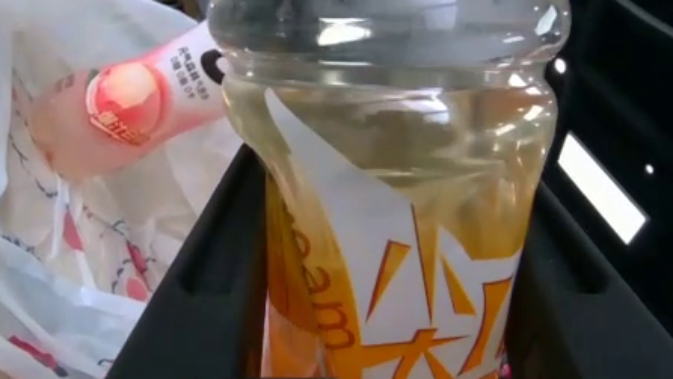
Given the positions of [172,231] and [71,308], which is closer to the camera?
[71,308]

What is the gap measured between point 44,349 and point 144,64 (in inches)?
7.24

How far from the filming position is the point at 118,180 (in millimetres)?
396

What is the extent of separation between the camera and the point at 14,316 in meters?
0.208

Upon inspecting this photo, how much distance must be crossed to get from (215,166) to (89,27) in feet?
0.497

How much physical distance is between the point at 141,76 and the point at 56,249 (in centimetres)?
11.8

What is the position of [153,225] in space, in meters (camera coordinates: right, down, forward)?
(-0.156, 0.031, 0.423)

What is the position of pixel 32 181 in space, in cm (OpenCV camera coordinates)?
(-18.0, -0.4, 29.2)

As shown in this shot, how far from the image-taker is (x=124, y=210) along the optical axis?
0.394 meters

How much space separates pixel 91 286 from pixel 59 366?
8.9 cm

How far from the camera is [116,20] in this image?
0.352 metres

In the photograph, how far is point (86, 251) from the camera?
1.039ft

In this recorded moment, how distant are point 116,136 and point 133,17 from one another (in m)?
0.100

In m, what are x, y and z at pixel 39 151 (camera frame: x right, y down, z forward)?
(-0.191, -0.024, 0.316)

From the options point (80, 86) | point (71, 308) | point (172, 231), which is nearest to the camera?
point (71, 308)

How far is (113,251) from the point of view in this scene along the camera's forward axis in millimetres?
352

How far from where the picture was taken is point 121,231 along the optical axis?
375mm

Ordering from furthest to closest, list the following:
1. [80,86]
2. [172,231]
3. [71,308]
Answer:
[172,231] → [80,86] → [71,308]

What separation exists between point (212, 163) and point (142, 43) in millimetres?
121

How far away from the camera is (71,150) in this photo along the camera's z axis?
319 mm

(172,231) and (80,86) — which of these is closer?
(80,86)

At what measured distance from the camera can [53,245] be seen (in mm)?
284
